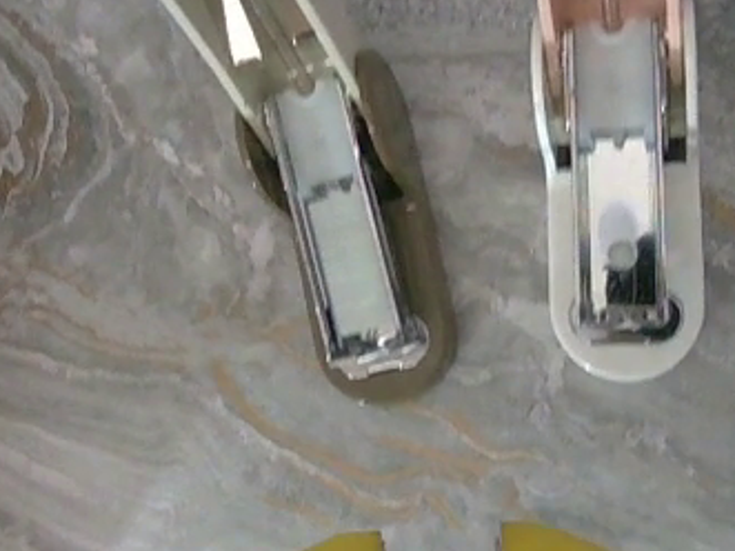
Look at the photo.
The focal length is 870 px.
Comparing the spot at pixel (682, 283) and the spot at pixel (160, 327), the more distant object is the spot at pixel (160, 327).
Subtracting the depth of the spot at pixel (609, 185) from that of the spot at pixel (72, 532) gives 0.053 metres.
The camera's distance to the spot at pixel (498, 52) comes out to 0.171 metres.
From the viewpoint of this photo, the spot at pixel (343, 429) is 0.178 metres away.
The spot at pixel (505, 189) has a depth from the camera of 0.169 metres.
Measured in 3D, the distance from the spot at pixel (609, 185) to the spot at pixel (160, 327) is 0.102 metres.
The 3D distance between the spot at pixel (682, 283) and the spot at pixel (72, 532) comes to 0.141 metres.
